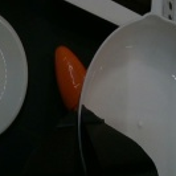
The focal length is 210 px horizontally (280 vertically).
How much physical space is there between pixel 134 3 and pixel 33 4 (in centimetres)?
11.1

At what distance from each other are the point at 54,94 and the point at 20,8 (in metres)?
0.07

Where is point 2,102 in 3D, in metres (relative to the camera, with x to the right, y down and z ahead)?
(-0.075, 0.010, 0.177)

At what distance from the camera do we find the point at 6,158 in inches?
7.01

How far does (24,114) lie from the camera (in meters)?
0.19

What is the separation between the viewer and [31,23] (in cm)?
19.9

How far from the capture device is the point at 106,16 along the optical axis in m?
0.21

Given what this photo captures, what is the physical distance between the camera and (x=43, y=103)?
19.7 centimetres

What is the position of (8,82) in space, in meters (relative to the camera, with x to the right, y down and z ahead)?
(-0.071, -0.004, 0.181)

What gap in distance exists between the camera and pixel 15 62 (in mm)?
184

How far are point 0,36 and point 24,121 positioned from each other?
0.06 metres

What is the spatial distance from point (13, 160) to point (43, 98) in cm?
5.0

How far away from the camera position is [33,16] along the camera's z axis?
201 mm

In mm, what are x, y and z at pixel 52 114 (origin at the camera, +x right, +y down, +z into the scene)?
(-35, 19, 199)

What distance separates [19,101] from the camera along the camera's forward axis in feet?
0.60

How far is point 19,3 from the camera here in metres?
0.20
